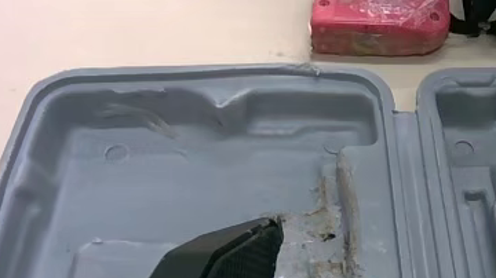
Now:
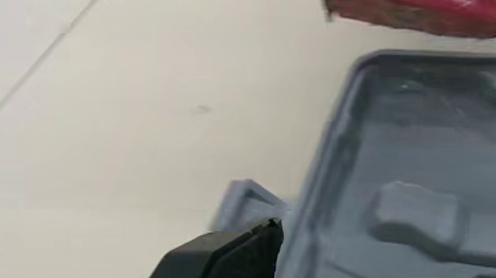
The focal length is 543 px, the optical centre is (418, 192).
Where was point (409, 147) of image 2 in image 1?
[122, 186]
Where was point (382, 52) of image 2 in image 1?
[70, 74]
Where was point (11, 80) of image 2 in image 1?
out of view
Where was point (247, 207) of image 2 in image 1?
out of view
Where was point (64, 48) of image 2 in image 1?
out of view
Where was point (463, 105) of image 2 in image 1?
[184, 126]
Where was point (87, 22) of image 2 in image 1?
out of view
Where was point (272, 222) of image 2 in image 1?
on the gripper
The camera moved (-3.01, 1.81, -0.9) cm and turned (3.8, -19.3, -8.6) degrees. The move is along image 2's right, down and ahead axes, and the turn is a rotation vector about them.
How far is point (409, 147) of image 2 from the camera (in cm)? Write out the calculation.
Same point in image 1: (122, 186)
Lens distortion: small
Without the rotation = (122, 186) rotated by (-3.8, 19.3, 8.6) degrees = (330, 194)
Parallax in x = 330 − 409 = -79 px
Pixels from centre = 330 − 418 = -88 px
Depth = (focal length × move right − pixels from centre × move ahead) ÷ parallax = (543 × (-3.01) − (-88) × (-0.9)) ÷ (-79) = (-1634.43 − 79.2) ÷ (-79) = -1713.63 ÷ (-79) = 21.7 cm
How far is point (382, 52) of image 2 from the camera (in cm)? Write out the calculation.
Same point in image 1: (70, 74)
Lens distortion: small
Without the rotation = (70, 74) rotated by (-3.8, 19.3, 8.6) degrees = (306, 93)
Parallax in x = 306 − 382 = -76 px
Pixels from centre = 306 − 418 = -112 px
Depth = (focal length × move right − pixels from centre × move ahead) ÷ parallax = (543 × (-3.01) − (-112) × (-0.9)) ÷ (-76) = (-1634.43 − 100.8) ÷ (-76) = -1735.23 ÷ (-76) = 22.8 cm
